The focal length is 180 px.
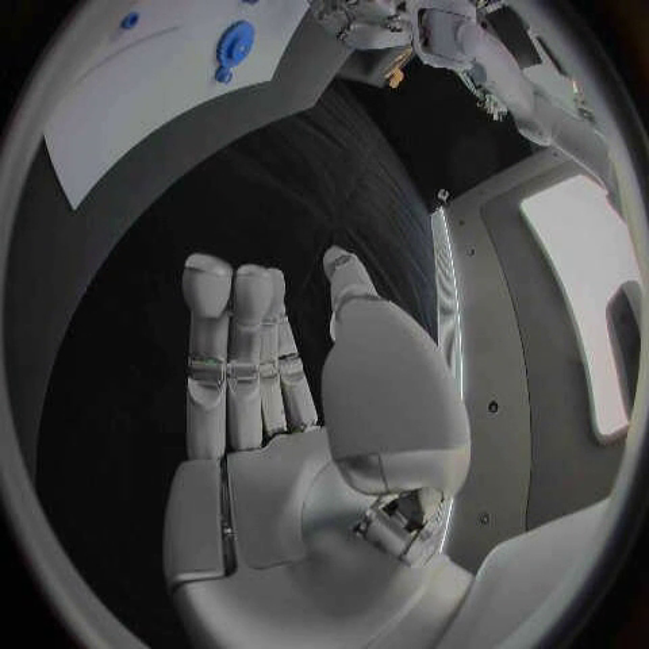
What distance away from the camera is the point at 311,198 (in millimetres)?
849

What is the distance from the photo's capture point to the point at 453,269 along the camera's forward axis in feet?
5.755

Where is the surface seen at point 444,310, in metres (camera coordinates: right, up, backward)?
(1.309, 0.107, -1.632)

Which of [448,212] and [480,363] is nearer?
[480,363]

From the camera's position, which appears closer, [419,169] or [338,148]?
[338,148]

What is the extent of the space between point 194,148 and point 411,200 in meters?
2.305

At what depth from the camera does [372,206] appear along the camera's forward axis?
121.0 cm

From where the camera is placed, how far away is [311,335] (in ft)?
2.375

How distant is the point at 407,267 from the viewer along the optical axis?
4.516ft

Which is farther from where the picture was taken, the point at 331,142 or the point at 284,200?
the point at 331,142

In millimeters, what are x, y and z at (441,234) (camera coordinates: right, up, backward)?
(1666, 963, -2027)

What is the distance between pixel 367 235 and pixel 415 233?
0.963m

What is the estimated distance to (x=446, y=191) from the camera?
2.037 m

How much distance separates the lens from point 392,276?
1197mm

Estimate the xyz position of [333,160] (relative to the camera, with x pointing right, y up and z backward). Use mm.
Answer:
(98, 879, -1036)

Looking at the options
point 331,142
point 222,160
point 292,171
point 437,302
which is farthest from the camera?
point 437,302

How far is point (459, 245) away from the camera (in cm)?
176.9

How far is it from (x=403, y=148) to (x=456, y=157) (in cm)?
75.4

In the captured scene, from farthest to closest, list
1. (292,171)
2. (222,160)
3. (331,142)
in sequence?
1. (331,142)
2. (292,171)
3. (222,160)

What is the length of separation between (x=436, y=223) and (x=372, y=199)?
1646 mm

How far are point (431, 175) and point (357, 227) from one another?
6.943ft

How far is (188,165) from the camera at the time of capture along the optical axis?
23.0 cm

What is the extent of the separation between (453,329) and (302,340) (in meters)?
1.628
